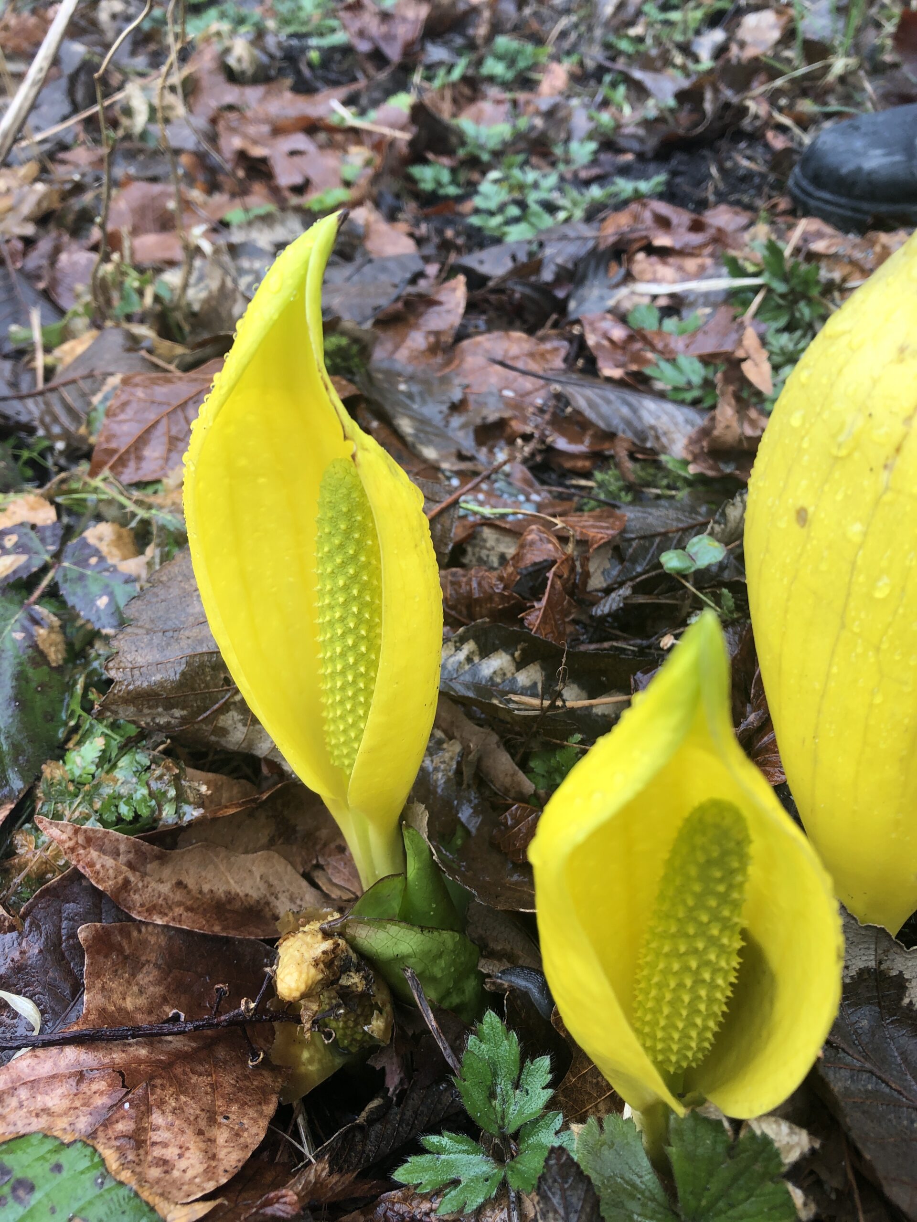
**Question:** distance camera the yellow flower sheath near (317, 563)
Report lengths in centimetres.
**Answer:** 31.5 cm

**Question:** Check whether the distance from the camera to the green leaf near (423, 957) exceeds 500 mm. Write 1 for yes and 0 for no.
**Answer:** 0

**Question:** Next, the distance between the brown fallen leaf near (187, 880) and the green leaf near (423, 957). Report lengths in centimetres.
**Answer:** 8.5 cm

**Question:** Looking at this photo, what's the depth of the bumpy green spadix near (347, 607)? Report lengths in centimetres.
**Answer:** 30.6 cm

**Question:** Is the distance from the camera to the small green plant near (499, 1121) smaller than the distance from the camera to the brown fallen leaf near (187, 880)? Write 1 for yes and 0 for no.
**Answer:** 1

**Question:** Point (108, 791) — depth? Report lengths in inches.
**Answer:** 16.3 in

